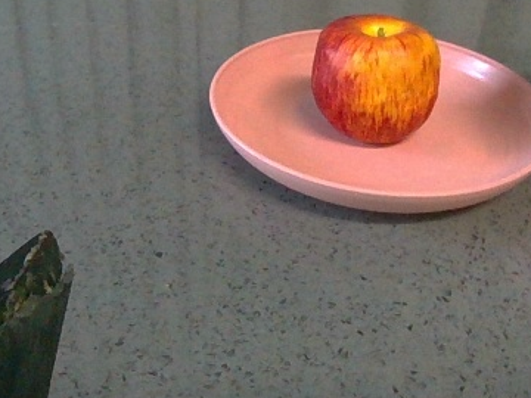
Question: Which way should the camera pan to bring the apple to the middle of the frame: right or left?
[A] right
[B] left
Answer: A

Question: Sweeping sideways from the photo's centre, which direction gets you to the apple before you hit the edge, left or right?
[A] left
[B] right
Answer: B

